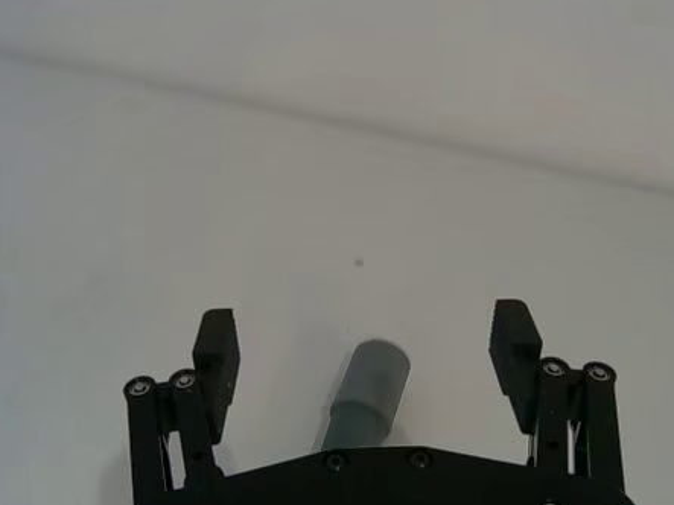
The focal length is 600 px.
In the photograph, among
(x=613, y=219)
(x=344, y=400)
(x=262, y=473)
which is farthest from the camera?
(x=613, y=219)

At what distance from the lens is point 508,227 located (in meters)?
0.366

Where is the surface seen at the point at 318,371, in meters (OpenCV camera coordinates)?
(-0.008, 0.053, 0.269)

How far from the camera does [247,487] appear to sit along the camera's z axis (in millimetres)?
111

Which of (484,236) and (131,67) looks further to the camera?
(131,67)

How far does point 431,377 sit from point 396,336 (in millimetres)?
30

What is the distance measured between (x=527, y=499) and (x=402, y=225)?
269 millimetres

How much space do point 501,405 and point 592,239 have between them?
0.497 feet

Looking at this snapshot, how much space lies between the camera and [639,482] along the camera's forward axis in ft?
0.723

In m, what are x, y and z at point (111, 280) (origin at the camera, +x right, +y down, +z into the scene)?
(-0.121, 0.015, 0.322)

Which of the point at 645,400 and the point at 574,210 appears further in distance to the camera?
the point at 574,210

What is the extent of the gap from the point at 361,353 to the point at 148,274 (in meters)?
0.134

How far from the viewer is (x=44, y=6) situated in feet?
1.704

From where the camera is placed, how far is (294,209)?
38.1cm

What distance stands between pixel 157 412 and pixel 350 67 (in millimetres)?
362

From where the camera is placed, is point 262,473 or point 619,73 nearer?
point 262,473

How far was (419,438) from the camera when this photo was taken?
9.37 inches

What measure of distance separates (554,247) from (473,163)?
10.8 centimetres

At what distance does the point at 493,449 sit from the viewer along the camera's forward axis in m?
0.232

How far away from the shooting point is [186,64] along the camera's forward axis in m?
0.508

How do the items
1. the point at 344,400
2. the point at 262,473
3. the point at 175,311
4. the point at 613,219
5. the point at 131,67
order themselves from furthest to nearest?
1. the point at 131,67
2. the point at 613,219
3. the point at 175,311
4. the point at 344,400
5. the point at 262,473

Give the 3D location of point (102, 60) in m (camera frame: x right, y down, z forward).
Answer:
(-0.211, -0.174, 0.536)

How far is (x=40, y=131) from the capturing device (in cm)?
45.3
